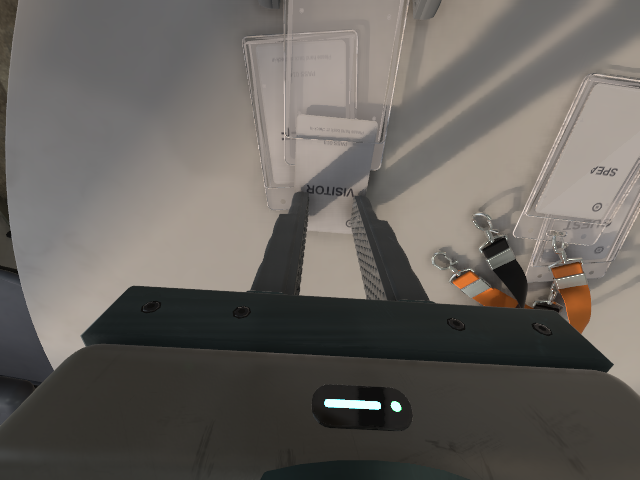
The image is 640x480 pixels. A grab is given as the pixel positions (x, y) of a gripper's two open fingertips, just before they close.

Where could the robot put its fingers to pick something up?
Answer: [[491, 295], [507, 218]]

